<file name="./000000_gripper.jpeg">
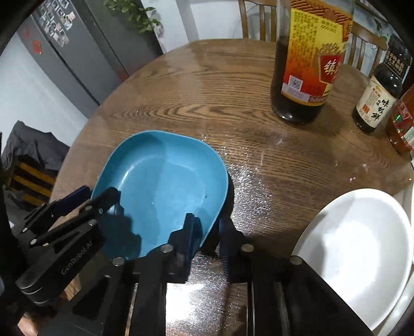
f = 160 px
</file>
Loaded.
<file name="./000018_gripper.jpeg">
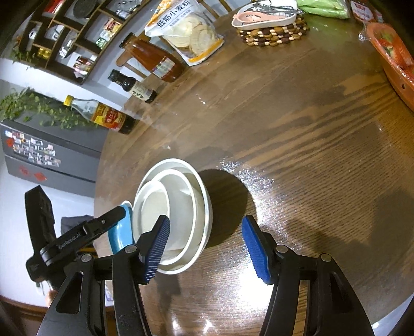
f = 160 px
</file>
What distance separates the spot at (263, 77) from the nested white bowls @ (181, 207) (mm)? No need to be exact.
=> 229 mm
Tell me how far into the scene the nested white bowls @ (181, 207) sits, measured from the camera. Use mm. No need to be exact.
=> 158 mm
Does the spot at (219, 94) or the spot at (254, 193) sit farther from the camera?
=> The spot at (219, 94)
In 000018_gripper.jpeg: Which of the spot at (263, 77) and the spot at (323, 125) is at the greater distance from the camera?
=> The spot at (263, 77)
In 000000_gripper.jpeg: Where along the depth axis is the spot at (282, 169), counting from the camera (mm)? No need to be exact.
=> 139 mm
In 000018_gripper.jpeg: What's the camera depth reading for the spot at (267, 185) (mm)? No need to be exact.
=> 174 mm
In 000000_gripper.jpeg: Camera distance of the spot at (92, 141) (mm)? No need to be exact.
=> 210 mm
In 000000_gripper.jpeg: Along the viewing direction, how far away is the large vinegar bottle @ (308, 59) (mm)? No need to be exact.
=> 76 mm
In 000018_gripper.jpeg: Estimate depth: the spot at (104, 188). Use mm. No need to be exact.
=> 503 mm
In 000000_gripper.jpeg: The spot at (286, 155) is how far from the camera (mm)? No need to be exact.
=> 143 mm
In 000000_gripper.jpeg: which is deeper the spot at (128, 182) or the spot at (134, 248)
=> The spot at (128, 182)
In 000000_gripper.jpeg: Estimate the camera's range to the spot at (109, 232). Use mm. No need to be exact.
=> 135 mm
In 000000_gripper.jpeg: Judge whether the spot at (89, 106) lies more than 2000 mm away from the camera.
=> No
